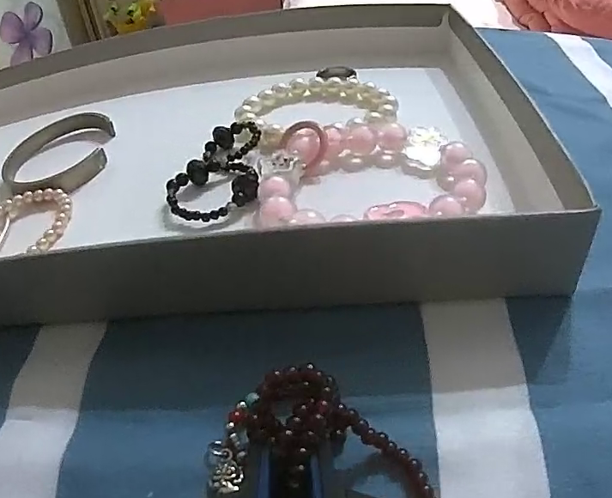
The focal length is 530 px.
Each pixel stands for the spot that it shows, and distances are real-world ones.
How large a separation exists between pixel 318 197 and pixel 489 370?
9.0 cm

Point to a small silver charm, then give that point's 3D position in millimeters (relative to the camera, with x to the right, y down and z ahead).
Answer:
(227, 469), at (-19, 54, 120)

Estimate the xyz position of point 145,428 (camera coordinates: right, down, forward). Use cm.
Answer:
(-4.4, 4.8, 13.3)

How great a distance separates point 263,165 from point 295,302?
66mm

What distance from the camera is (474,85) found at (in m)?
0.243

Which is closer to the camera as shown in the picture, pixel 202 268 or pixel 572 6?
pixel 202 268

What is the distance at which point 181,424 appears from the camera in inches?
5.26

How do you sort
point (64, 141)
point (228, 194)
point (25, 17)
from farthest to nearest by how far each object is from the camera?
point (25, 17), point (64, 141), point (228, 194)

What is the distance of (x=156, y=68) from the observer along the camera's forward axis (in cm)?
30.1

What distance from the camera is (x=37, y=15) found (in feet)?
5.289

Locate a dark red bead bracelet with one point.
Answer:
(308, 409)

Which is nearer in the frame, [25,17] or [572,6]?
[572,6]

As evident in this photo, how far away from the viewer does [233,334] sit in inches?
6.11

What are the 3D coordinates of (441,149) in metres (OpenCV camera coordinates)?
(0.054, -0.040, 0.204)

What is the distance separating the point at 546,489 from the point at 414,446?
1.41 inches

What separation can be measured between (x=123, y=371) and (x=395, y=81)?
20.3cm

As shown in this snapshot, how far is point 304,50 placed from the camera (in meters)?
0.294

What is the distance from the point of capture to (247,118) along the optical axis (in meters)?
0.239

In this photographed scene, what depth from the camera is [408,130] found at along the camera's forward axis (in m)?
0.215
